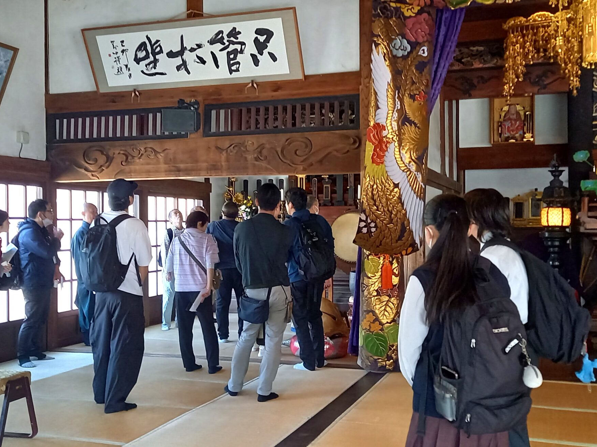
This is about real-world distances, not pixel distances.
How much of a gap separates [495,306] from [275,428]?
1915 millimetres

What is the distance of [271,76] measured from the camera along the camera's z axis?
16.9 ft

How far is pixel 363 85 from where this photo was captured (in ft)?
15.7

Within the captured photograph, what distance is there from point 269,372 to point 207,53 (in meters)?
2.82

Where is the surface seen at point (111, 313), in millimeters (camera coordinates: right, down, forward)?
(-1152, 554, 3738)

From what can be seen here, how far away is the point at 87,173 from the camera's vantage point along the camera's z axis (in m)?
5.69

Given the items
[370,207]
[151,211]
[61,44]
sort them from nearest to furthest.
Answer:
1. [370,207]
2. [61,44]
3. [151,211]

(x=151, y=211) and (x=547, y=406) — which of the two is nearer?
(x=547, y=406)

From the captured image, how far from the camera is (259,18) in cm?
495

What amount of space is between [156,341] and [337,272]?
252 centimetres

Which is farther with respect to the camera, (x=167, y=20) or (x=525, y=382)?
(x=167, y=20)

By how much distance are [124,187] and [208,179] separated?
481 centimetres

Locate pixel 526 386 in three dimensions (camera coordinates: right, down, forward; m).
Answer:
(0.71, 0.51, 1.91)

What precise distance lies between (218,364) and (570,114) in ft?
15.6

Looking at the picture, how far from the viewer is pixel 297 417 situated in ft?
11.7

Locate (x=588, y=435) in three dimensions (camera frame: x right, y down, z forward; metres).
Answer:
(1.51, 1.11, 3.20)

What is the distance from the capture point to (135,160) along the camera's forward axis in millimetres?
5586

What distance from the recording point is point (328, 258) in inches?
191

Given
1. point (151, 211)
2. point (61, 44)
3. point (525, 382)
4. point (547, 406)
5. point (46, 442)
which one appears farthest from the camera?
point (151, 211)

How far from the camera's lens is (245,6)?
5.13 metres

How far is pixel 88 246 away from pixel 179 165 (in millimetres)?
1882

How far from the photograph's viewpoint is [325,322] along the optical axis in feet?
18.1

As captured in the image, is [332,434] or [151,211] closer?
[332,434]
